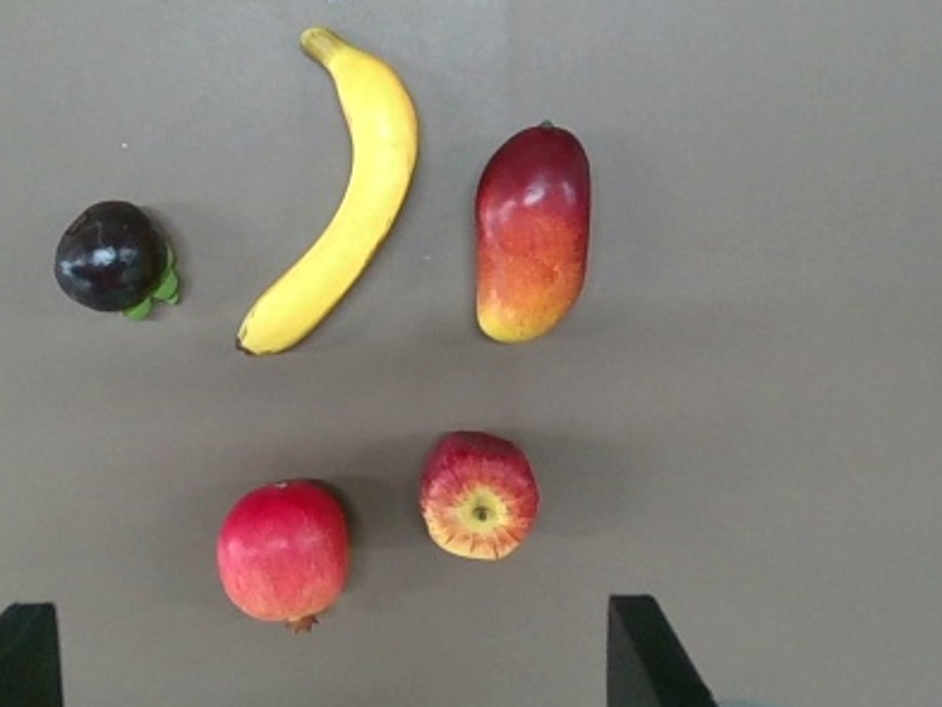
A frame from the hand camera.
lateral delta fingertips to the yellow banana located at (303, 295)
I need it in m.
Looks like 0.044 m to the left.
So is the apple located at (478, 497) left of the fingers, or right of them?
Easy: right.
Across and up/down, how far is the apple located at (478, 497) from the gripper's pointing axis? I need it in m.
The gripper should go 0.054 m to the right and 0.094 m down.
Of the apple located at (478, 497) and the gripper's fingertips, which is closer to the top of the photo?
The apple located at (478, 497) is nearer the top of the photo than the gripper's fingertips.
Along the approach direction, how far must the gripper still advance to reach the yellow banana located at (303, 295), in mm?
Around 360 mm to go.
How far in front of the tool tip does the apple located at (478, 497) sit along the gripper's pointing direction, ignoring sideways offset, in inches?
About 13.4 in, forward only.
